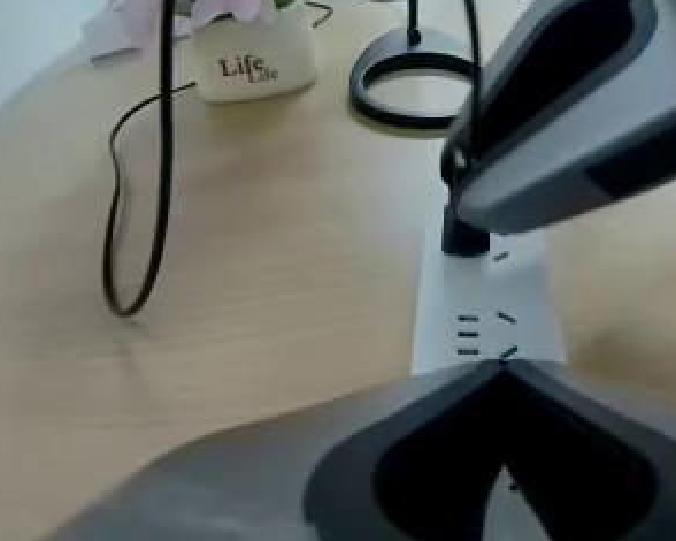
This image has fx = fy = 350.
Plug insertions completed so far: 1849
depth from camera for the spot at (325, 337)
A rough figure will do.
Around 173 millimeters
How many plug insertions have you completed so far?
1849 plug insertions.
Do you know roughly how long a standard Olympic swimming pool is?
A standard Olympic swimming pool is 50 metres long.
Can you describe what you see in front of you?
I see a wooden tabletop with a power strip that has a plug at its far end, a looping cord, a flower pot, a ring-shaped base, and grey and black gripper parts.
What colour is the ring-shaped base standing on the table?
The ring-shaped base is black.
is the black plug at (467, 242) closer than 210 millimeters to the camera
Yes
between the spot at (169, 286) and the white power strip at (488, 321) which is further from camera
The spot at (169, 286)
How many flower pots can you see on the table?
I can see one flower pot.
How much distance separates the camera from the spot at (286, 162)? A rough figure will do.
Around 256 millimeters
